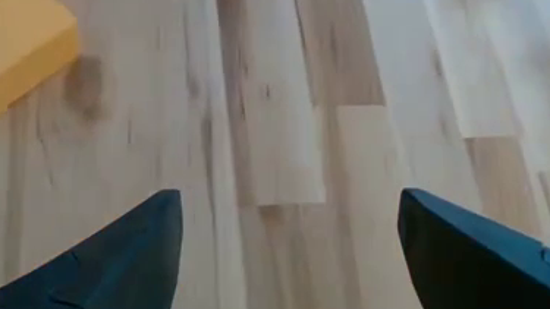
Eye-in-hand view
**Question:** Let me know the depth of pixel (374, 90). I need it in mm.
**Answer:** approx. 256 millimetres

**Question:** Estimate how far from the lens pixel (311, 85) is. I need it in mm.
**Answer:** approx. 245 millimetres

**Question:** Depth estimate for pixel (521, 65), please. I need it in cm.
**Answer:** approx. 30 centimetres

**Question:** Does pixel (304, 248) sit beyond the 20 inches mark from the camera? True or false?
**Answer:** false

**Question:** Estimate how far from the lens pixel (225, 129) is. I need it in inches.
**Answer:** approx. 9 inches

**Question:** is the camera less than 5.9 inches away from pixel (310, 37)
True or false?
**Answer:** false

